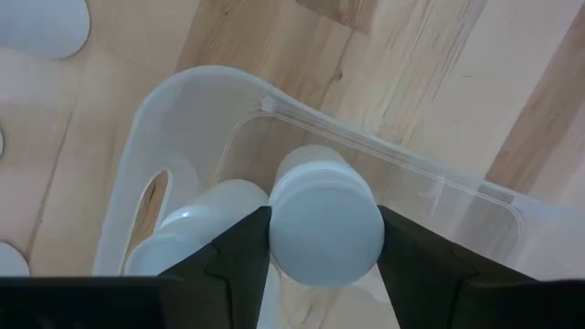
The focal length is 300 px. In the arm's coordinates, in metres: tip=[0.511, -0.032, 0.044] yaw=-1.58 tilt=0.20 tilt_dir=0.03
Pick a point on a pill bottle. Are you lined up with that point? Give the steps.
Pill bottle: pixel (325, 224)
Going straight down, the gripper lands at: (321, 218)
Error right in the picture ~ 0.000 m
Error up in the picture ~ 0.004 m
Picture right, in the arm's axes = (cos(yaw), sin(yaw)) = (cos(-1.58), sin(-1.58)) = (-0.009, -1.000)
Picture up, in the arm's axes = (-sin(yaw), cos(yaw)) = (1.000, -0.009)
Move = error right * picture right + error up * picture up = 0.000 * (-0.009, -1.000) + 0.004 * (1.000, -0.009) = (0.004, 0.000) m
New position = tip + move = (0.511, -0.032) + (0.004, 0.000) = (0.515, -0.032) m
Length of the move = sqrt(0.004**2 + 0.000**2) = 0.004 m
Lined up (within 0.02 m)? 0.004 < 0.02, so yes
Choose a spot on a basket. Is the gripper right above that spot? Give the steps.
Basket: pixel (183, 119)
Going straight down, the gripper lands at: (321, 218)
Error right in the picture ~ -0.068 m
Error up in the picture ~ 0.036 m
Picture right, in the arm's axes = (cos(yaw), sin(yaw)) = (cos(-1.58), sin(-1.58)) = (-0.009, -1.000)
Picture up, in the arm's axes = (-sin(yaw), cos(yaw)) = (1.000, -0.009)
Move = error right * picture right + error up * picture up = -0.068 * (-0.009, -1.000) + 0.036 * (1.000, -0.009) = (0.037, 0.068) m
New position = tip + move = (0.511, -0.032) + (0.037, 0.068) = (0.548, 0.036) m
Length of the move = sqrt(0.037**2 + 0.068**2) = 0.077 m
Lined up (within 0.02 m)? 0.077 >= 0.02, so no
